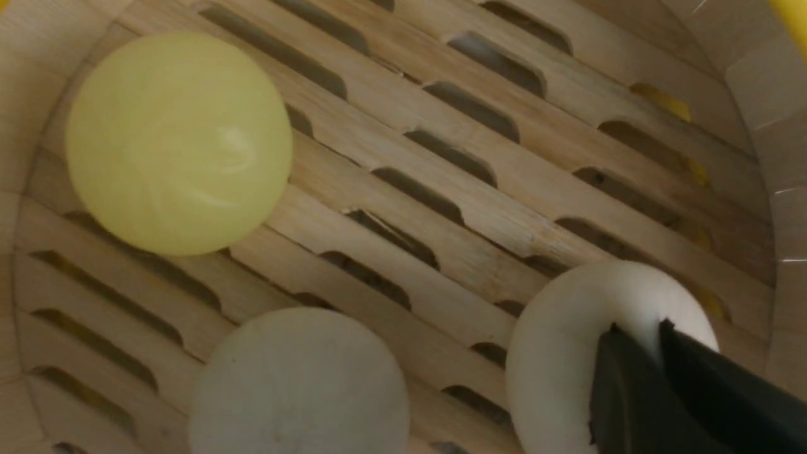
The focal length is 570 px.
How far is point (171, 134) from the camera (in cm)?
13.7
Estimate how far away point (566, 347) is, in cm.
12.5
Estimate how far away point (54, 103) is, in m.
0.16
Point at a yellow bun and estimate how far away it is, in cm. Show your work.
Pixel: (180, 130)
Edge pixels: (67, 144), (291, 144)
Apparent size = 291 - 67 = 224 px
Physical size ≈ 5.5 cm
Distance from the camera = focal length × physical size / apparent size = 570 × 5.5 / 224 = 14.0 cm
